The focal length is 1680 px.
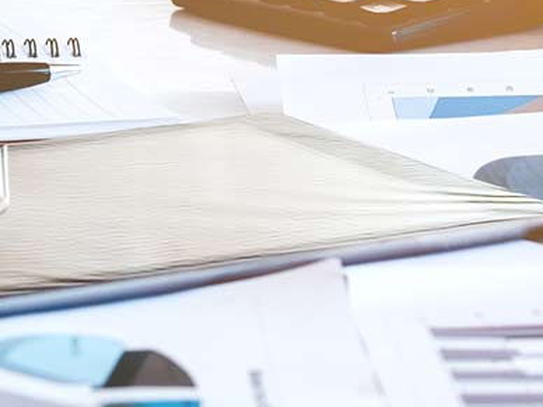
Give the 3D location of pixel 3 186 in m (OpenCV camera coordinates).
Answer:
(-0.09, -0.01, 0.57)

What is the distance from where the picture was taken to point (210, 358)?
46 cm

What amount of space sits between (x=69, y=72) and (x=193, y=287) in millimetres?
283

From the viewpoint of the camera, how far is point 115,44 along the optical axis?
2.82 ft

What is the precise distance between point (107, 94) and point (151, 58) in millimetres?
97

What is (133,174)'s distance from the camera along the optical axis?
1.96 ft

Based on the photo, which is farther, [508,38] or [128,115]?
[508,38]

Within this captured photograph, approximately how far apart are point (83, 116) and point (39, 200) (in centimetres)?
14

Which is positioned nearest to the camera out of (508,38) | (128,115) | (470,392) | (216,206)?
(470,392)

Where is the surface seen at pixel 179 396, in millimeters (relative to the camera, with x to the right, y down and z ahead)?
(-24, 50, 432)

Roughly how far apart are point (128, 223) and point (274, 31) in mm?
361

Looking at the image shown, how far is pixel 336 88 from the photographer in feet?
2.45

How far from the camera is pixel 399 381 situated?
448mm

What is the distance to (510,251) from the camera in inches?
22.3

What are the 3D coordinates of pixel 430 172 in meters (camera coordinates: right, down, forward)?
(0.06, -0.01, 0.62)

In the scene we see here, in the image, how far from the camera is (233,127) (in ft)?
2.17

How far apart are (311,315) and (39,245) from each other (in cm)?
9

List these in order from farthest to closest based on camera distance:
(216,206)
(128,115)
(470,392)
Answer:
(128,115), (216,206), (470,392)

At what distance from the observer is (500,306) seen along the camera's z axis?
503 millimetres

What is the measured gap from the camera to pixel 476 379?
1.49 ft

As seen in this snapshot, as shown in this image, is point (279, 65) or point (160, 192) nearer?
point (160, 192)

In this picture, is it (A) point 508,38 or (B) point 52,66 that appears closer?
(B) point 52,66

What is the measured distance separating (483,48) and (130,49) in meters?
0.18
